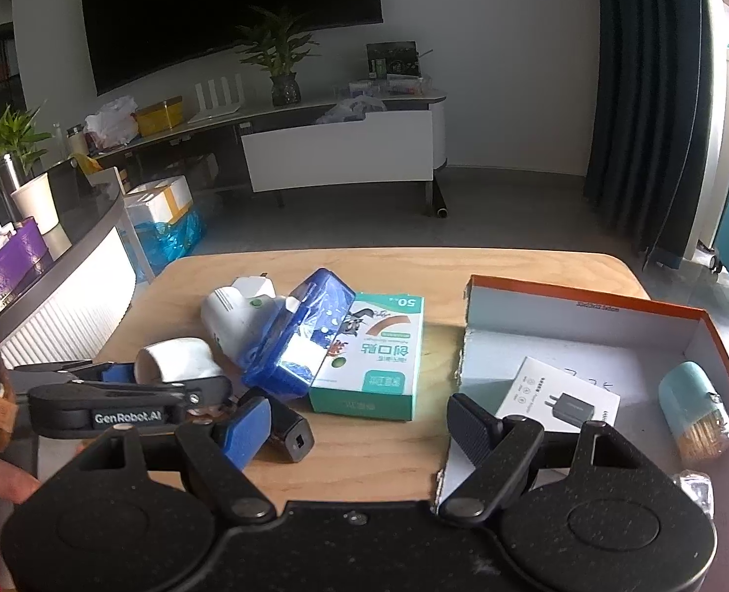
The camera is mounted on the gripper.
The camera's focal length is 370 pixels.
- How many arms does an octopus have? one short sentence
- An octopus has eight arms.
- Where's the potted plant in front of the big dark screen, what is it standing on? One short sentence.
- It's standing on the long desk at the back of the room.
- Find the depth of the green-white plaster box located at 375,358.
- It's roughly 23.4 centimeters from the lens.
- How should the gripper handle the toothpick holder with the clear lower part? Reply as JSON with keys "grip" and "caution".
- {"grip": "close gently around the sides and keep it upright", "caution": "don't squeeze hard or tip it, the picks could spill"}
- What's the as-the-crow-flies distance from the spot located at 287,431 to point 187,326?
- ~19.1 centimeters
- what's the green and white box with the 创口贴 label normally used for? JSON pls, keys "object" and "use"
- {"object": "box of adhesive bandages", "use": "covering small cuts and scrapes"}
